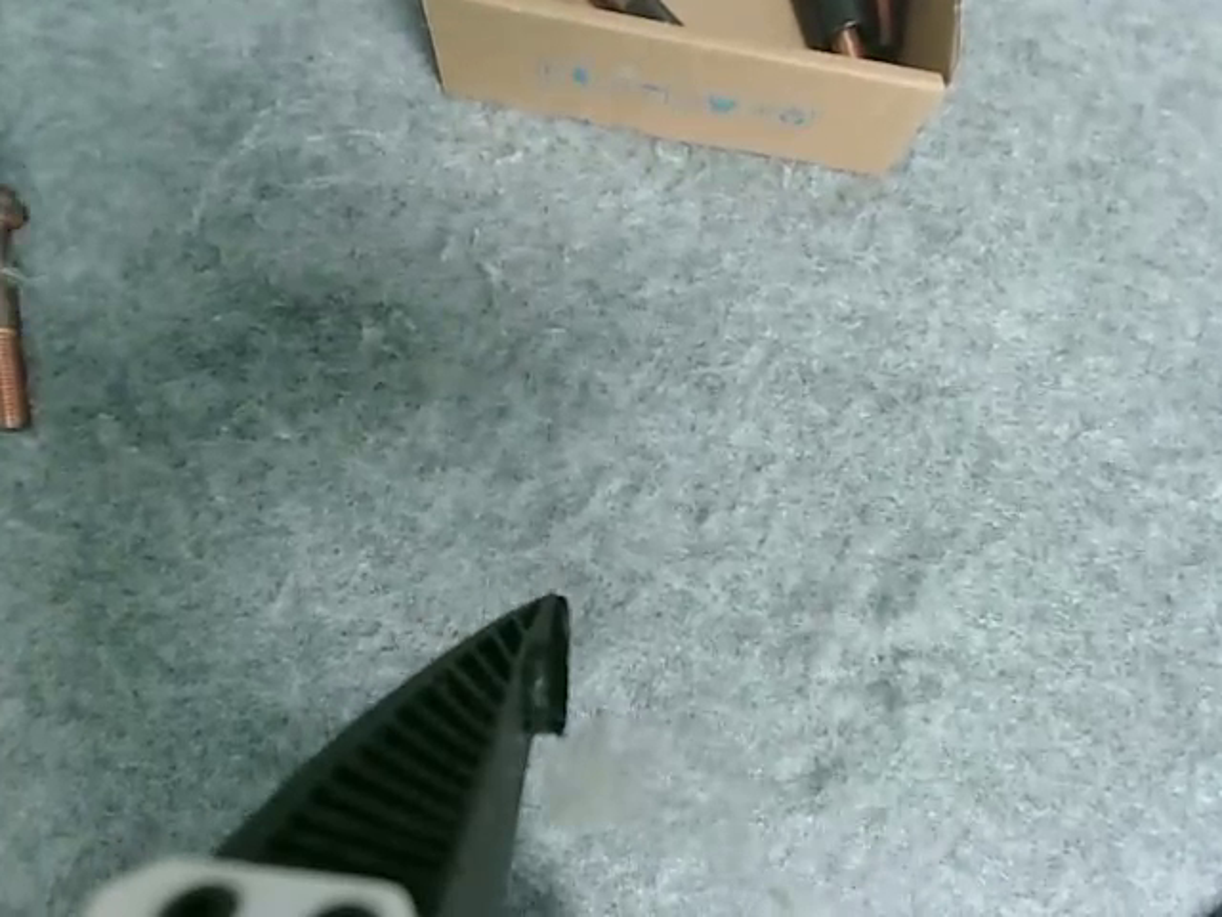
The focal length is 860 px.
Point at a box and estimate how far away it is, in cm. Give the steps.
Location: (688, 81)
Edge pixels: (443, 86), (946, 86)
Size in pixels = 946 - 443 = 503 px
Physical size: about 15.6 cm
Distance from the camera = focal length * physical size / size in pixels = 860 * 15.6 / 503 = 26.7 cm
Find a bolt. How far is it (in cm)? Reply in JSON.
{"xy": [12, 316], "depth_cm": 25.8}
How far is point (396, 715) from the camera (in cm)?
10.0
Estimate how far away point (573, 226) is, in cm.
28.2
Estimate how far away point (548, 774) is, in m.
0.253
